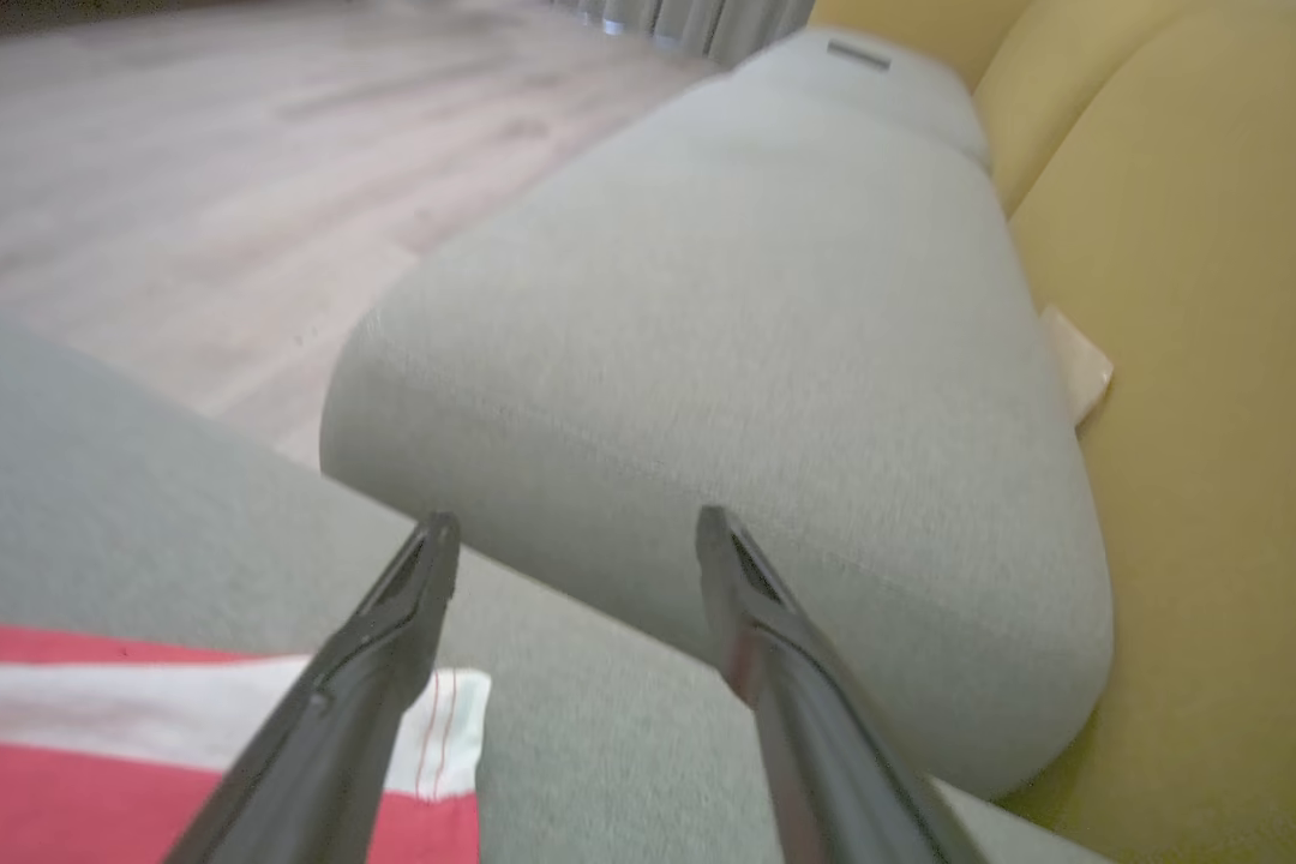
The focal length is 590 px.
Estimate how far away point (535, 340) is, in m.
0.391
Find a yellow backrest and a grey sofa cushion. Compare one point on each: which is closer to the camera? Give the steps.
Yellow backrest: at (1173, 223), depth ≈ 54.7 cm
Grey sofa cushion: at (725, 328), depth ≈ 42.1 cm
Comparison: 42.1 < 54.7
Closer: grey sofa cushion
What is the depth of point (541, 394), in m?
0.374
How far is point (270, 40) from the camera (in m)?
1.787
